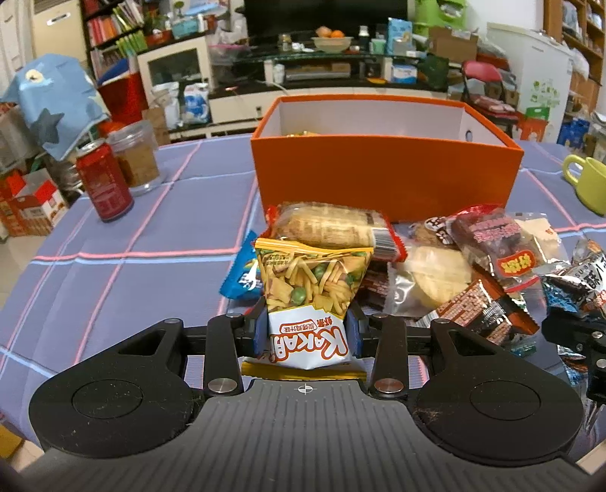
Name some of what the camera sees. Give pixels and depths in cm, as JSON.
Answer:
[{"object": "yellow snack packet", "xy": [308, 299], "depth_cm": 13.3}, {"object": "purple-blue checked tablecloth", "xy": [113, 272], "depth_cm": 26.4}, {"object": "red drink can", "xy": [105, 179], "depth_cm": 31.3}]

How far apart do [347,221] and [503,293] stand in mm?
120

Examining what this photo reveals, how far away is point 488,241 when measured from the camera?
0.191 metres

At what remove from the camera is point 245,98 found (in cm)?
140.6

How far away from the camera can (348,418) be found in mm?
49

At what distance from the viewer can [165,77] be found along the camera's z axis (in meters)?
1.427

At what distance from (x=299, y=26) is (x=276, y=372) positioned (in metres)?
1.850

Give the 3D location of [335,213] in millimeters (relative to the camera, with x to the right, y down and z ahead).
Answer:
(19, -17, 199)

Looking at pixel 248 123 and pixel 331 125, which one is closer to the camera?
pixel 331 125

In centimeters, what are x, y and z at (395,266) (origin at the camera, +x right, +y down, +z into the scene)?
(6.5, 2.2, 20.2)

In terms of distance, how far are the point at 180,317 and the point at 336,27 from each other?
179.1cm

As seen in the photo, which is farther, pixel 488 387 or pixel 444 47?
pixel 444 47

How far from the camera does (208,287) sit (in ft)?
0.811

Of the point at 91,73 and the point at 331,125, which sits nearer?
the point at 331,125

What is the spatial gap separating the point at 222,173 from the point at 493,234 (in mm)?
367

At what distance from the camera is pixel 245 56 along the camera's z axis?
1394 millimetres

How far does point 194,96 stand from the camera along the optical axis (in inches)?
56.13

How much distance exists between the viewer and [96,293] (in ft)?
0.792
